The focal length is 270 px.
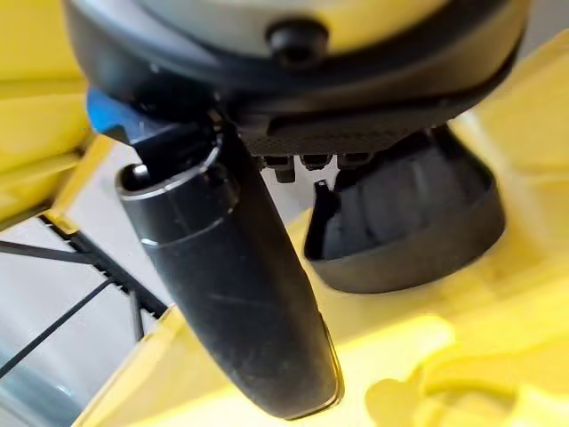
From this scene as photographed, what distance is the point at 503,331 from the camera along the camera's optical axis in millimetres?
115

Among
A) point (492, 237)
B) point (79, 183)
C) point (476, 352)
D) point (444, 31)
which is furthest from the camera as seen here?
point (79, 183)

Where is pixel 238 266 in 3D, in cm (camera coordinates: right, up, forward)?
(-1.0, -1.0, 6.1)

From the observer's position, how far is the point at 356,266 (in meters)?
0.182

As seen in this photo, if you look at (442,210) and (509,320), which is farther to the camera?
(442,210)

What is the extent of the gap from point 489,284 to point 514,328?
2.9 cm

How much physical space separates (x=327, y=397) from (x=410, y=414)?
5.5cm

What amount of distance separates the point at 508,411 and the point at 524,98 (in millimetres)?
293

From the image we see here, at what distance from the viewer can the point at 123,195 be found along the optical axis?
0.182 ft

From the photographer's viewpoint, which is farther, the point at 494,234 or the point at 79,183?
the point at 79,183

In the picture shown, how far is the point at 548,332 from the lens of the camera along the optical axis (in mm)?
103

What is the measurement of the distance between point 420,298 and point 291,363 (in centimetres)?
11.6

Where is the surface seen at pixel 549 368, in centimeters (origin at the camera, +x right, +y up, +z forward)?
(9.5, -5.3, 9.4)

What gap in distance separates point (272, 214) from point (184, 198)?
0.073ft

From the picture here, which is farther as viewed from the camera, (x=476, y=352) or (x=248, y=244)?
(x=476, y=352)

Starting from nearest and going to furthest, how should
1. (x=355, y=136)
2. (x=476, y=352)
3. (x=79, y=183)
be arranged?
(x=355, y=136) < (x=476, y=352) < (x=79, y=183)

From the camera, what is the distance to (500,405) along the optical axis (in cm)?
9.6

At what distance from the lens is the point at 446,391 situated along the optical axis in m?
0.112

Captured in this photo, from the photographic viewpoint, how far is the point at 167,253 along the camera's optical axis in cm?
5.7

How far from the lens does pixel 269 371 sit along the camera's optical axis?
74 mm

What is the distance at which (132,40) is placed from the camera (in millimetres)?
43

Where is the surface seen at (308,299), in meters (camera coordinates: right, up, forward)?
(0.007, -0.022, 0.077)

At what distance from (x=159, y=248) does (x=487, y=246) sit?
17.3 centimetres
